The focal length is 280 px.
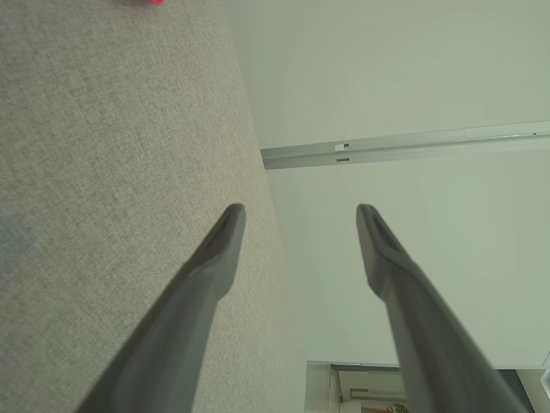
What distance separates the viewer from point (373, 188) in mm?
778

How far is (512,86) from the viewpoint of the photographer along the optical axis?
0.57 meters

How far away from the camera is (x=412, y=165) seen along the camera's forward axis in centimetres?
72.0

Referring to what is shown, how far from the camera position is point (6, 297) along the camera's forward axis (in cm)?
11.5

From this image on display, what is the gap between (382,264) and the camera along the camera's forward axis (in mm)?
82

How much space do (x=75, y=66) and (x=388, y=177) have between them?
73.6 centimetres

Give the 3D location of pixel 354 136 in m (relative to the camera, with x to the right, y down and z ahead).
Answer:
(0.204, -0.179, 0.701)

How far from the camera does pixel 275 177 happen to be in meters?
0.82

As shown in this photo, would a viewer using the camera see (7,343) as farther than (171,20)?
No

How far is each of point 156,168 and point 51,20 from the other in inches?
3.66

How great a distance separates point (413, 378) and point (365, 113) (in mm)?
688

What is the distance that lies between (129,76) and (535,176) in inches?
35.45

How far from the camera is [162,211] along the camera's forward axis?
0.658 feet

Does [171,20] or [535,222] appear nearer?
[171,20]

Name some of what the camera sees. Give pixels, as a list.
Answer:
- garment (158, 1)

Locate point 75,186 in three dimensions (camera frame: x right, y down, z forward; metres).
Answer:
(-0.098, -0.010, 0.142)

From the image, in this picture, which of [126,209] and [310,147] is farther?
[310,147]

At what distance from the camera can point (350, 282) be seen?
983 millimetres
